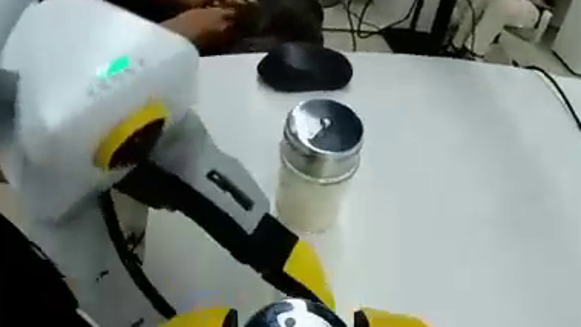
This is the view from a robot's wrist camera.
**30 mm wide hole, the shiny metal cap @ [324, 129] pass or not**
no

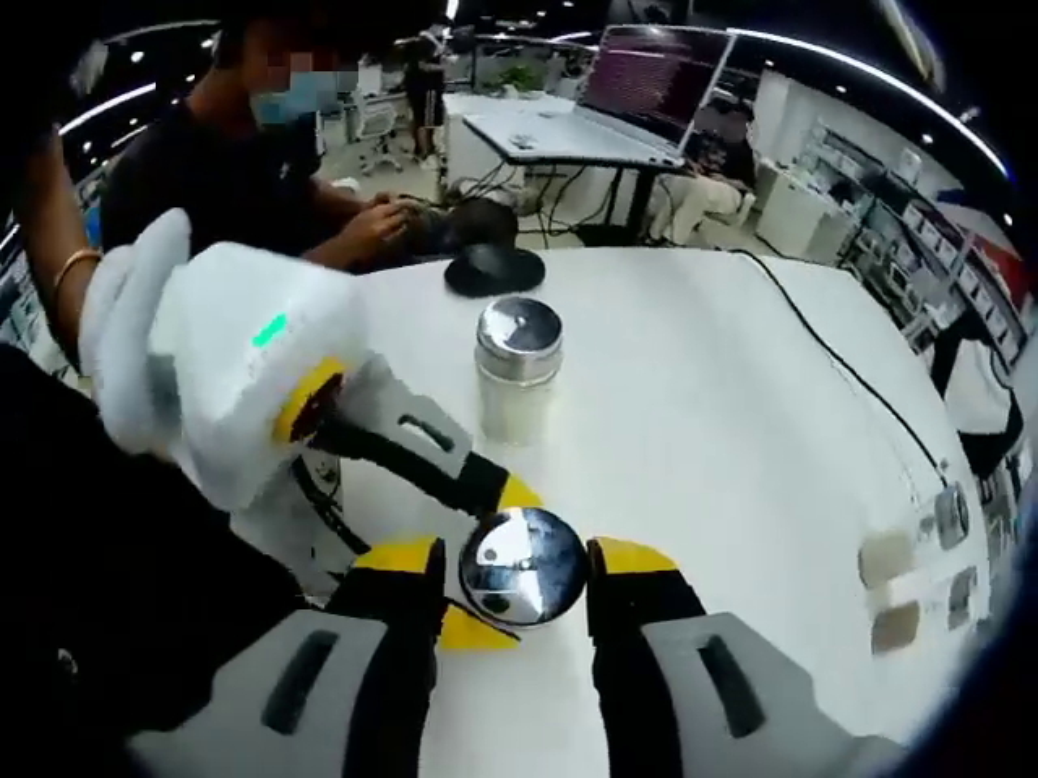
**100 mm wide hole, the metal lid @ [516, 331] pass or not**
yes

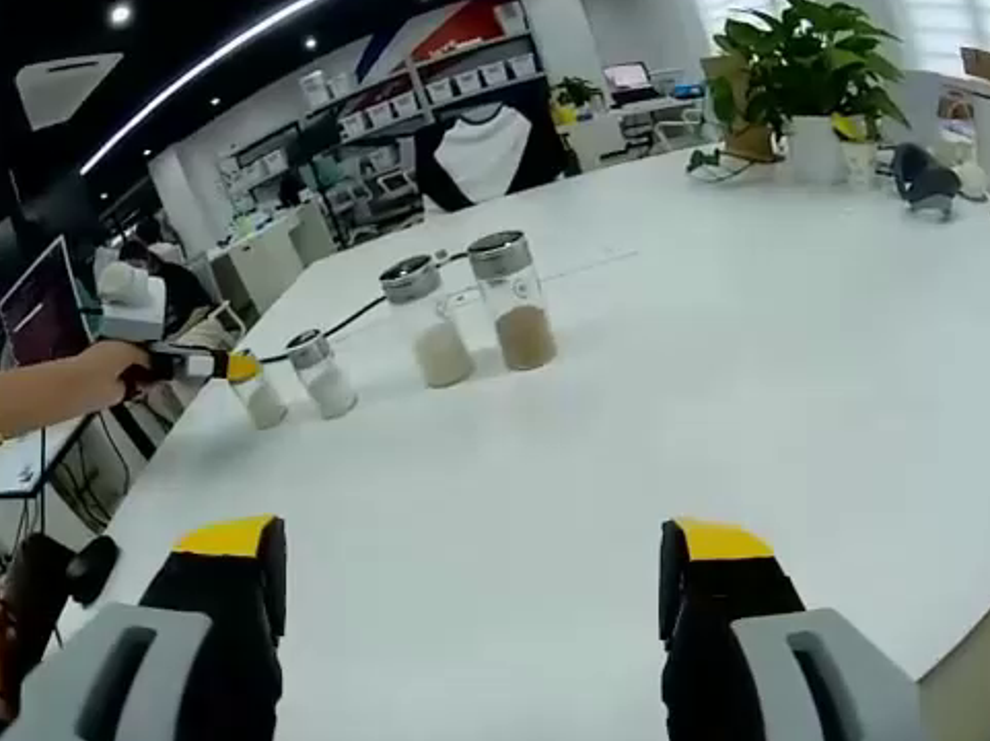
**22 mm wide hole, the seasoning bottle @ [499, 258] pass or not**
no

